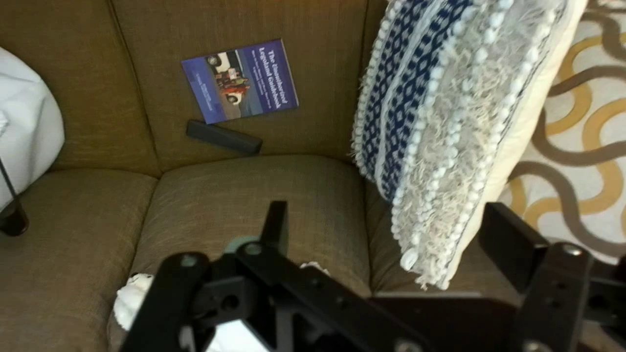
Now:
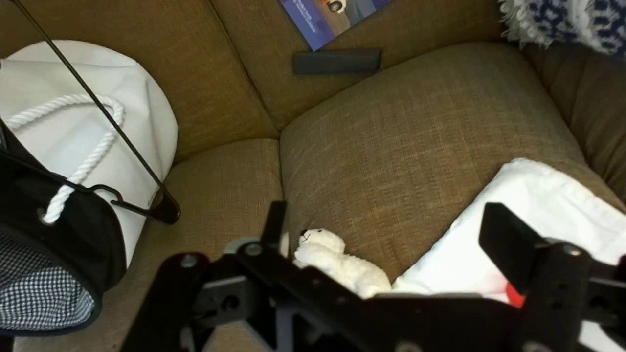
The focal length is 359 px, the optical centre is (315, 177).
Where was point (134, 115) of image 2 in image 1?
[18, 127]
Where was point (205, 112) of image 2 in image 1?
[95, 137]
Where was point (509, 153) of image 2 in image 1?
[312, 256]
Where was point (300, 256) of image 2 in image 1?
[122, 295]
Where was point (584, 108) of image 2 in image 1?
[379, 236]
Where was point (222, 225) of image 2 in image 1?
[69, 246]
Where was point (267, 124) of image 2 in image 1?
[152, 164]
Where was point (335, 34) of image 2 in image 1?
[227, 118]
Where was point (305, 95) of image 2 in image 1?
[192, 153]
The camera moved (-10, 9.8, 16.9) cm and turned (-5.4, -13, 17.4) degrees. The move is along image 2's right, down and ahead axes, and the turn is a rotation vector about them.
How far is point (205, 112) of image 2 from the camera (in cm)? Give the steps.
Match in image 1: (95, 137)
Lens distortion: small
Without the rotation = (95, 137) rotated by (5.4, 13, -17.4) degrees = (187, 159)
Disparity in y = 159 - 112 = 47 px
Pixels from centre = 159 - 177 = -18 px
Depth = (focal length × move down - pixels from centre × move ahead) / disparity = (359 × 9.8 - (-18) × 16.9) / 47 = (3518.2 - (-304.2)) / 47 = 3822.4 / 47 = 81.3 cm
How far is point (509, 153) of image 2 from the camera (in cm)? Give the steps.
Match in image 1: (312, 256)
Lens distortion: small
Without the rotation = (312, 256) rotated by (5.4, 13, -17.4) degrees = (412, 208)
Disparity in x = 412 - 509 = -97 px
Pixels from centre = 412 - 315 = 97 px
Depth = (focal length × move right - pixels from centre × move ahead) / disparity = (359 × (-10) - 97 × 16.9) / (-97) = (-3590 - 1639.3) / (-97) = -5229.3 / (-97) = 53.9 cm
